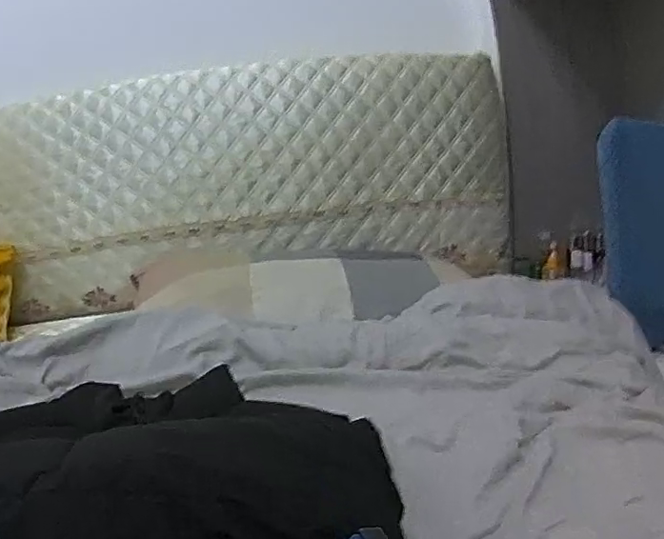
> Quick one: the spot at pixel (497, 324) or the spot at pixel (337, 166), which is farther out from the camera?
spot at pixel (337, 166)
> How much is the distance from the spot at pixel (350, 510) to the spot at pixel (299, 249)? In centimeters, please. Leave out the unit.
95.8
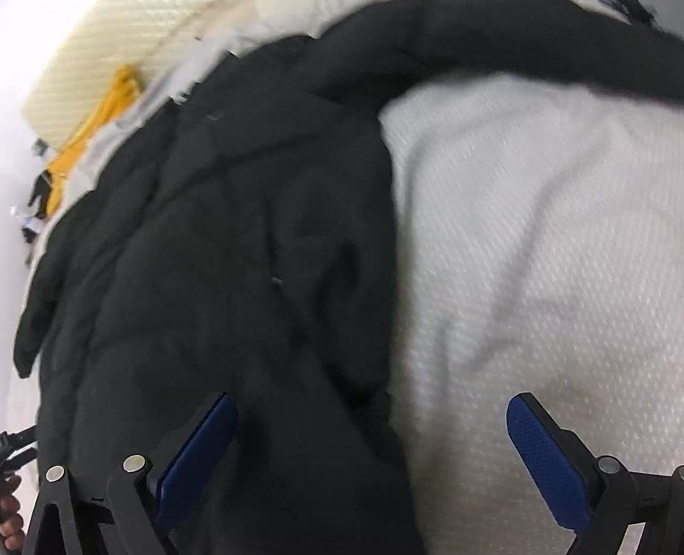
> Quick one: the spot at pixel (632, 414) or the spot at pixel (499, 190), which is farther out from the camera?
spot at pixel (499, 190)
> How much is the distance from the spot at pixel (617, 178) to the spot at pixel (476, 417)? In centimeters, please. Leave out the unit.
18.5
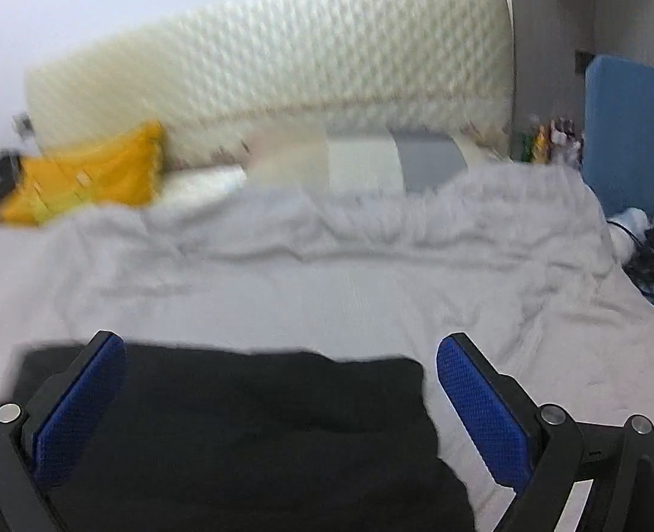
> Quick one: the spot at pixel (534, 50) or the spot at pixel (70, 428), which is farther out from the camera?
spot at pixel (534, 50)
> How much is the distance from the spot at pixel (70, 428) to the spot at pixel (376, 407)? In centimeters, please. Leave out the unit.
27.7
